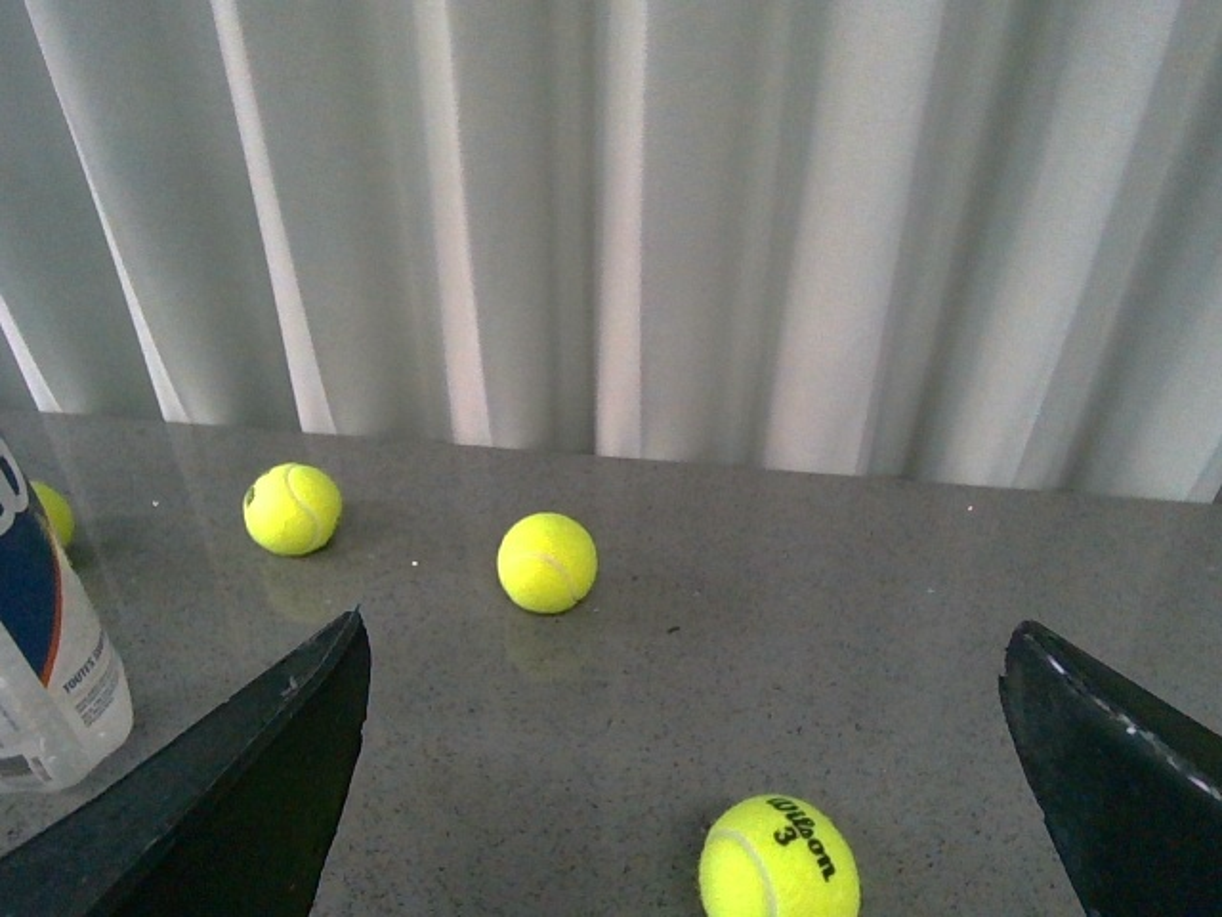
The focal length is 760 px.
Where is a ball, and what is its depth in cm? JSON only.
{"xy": [774, 860], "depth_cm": 30.5}
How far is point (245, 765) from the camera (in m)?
0.071
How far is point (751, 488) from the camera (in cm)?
67.2
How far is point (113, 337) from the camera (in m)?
0.727
